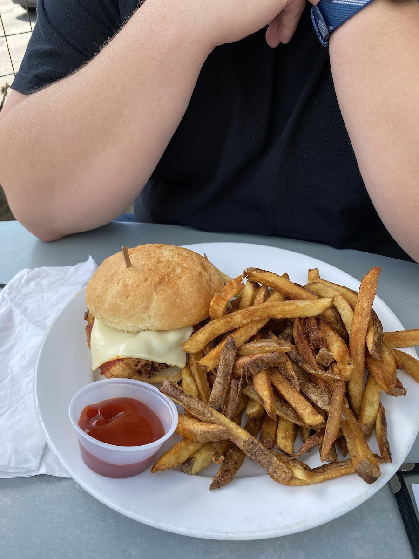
From where the picture was taken, point (70,109) is about 47.8 cm away.
From where the picture was taken, the french fry at (253,317) is about 39.9 cm away.
From where the picture was taken, point (197,169) is about 57.1 cm away.
From where the picture was taken, the skin-on fries at (360,336) is about 38.0 cm away.
From where the picture was taken, the melted white cheese slice at (138,344) is about 42.4 cm away.
From where the picture was taken, the plastic ramekin at (112,452) is about 33.8 cm away.
From the plastic ramekin at (112,452) to the toasted top bun at (153,289) it is 13.1 cm.
